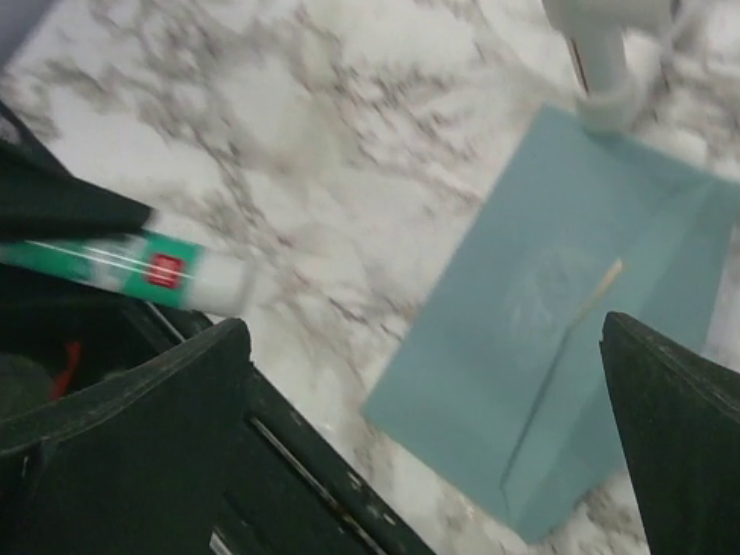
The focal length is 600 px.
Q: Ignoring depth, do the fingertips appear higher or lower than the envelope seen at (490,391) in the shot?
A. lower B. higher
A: B. higher
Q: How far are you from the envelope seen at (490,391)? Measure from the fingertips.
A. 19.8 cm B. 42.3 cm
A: A. 19.8 cm
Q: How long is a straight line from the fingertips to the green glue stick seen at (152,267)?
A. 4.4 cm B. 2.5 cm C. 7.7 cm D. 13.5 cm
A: C. 7.7 cm
